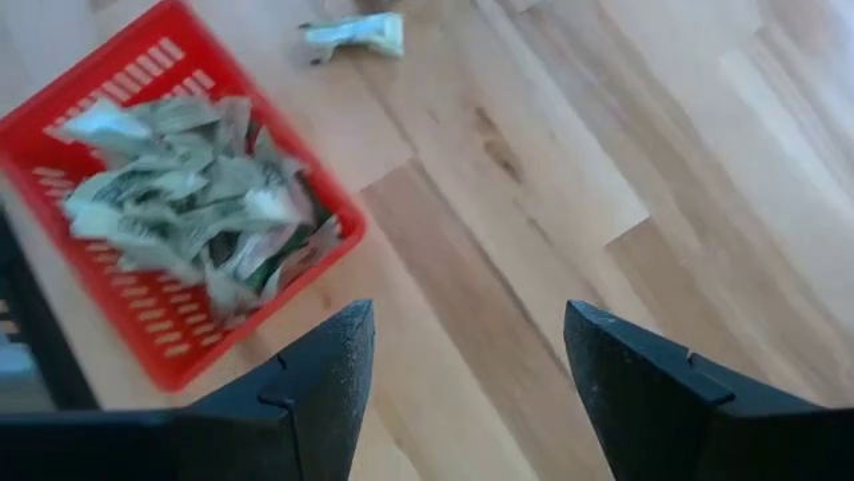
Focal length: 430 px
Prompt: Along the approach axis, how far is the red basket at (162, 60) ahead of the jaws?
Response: around 14.4 centimeters

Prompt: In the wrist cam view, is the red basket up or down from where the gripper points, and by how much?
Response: 6.5 centimeters up

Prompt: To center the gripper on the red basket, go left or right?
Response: left

